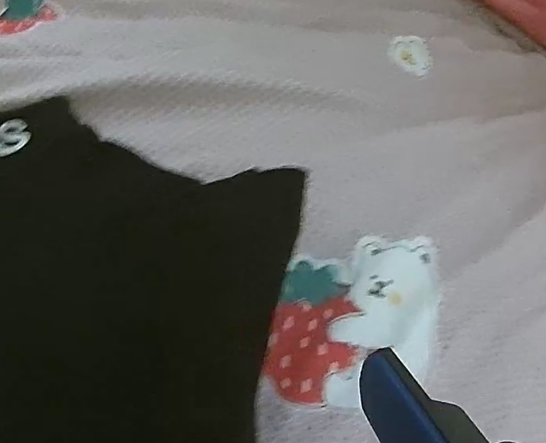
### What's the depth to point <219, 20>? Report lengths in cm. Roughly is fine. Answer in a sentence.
Point <219, 20> has a depth from the camera of 32 cm.

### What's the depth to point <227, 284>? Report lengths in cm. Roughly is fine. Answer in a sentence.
Point <227, 284> has a depth from the camera of 17 cm.

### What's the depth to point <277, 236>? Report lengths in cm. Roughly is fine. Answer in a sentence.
Point <277, 236> has a depth from the camera of 18 cm.

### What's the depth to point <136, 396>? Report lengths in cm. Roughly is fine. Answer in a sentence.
Point <136, 396> has a depth from the camera of 15 cm.

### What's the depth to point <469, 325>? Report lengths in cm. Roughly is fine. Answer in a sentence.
Point <469, 325> has a depth from the camera of 21 cm.

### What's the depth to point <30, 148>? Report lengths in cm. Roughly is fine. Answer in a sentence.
Point <30, 148> has a depth from the camera of 21 cm.

